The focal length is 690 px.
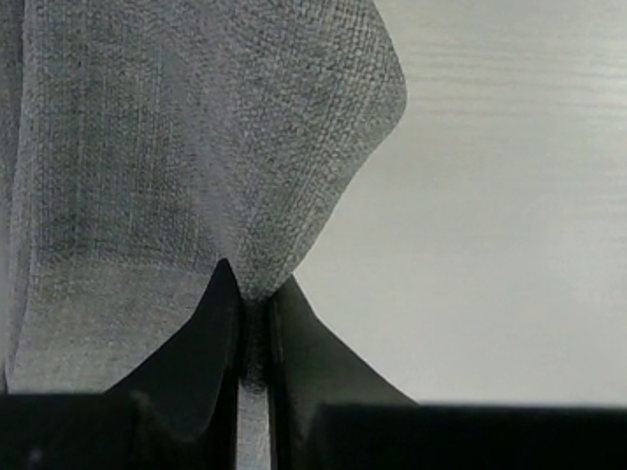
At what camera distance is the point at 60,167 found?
0.534 ft

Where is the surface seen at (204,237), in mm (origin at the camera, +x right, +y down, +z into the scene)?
(-27, 1, 172)

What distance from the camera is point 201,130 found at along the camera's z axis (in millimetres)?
145

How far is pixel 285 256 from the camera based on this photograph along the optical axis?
0.431 ft

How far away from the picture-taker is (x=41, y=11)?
14.0cm

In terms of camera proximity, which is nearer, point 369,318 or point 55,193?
point 55,193

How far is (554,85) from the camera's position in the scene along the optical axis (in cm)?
19.2

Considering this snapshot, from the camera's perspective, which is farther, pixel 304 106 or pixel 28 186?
pixel 28 186

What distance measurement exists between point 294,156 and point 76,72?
60 mm

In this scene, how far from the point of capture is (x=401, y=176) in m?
0.200

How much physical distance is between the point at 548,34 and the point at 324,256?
89mm

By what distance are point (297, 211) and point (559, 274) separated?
0.145m

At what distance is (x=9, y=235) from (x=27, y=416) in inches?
6.22

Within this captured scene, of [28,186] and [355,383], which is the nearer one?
[355,383]

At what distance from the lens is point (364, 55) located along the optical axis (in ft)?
0.377

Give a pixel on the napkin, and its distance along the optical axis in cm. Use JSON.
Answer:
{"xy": [178, 35], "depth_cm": 13.8}

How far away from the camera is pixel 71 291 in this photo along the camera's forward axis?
0.186 meters

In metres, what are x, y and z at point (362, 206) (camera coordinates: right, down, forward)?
(0.014, -0.009, 0.204)
